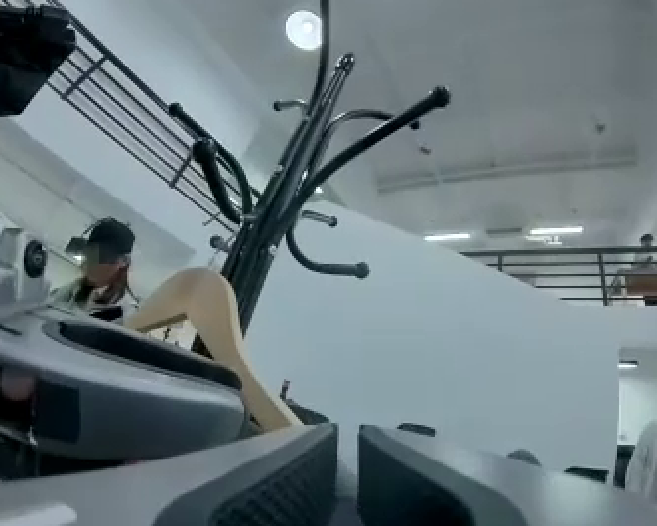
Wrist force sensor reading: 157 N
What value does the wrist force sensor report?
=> 157 N
Report the depth value at the spot at pixel 519,167. Answer in a sentence.
=> The depth is 5.09m.
Which is closer to the camera if you compare the coat rack at pixel 284,205 and the spot at pixel 405,149? Tell me briefly.
=> the coat rack at pixel 284,205
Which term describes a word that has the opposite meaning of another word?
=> An antonym
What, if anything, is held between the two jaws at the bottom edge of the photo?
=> Nothing appears to be held between the jaws, which have an open gap between them.
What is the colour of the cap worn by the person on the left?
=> Black or very dark
Between the spot at pixel 135,187 and the spot at pixel 233,54, which is nearer the lens? Tell me briefly.
=> Looks like the spot at pixel 135,187.
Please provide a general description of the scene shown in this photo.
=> The photo looks upward inside a bright indoor space with pale walls, ceiling lights and dark railings on an upper level. A black stand with curved arms rises near the centre, with a hanger and grey machinery in front of it. A person wearing a dark cap is visible on the left, and another person appears to be behind the railing on the far right.
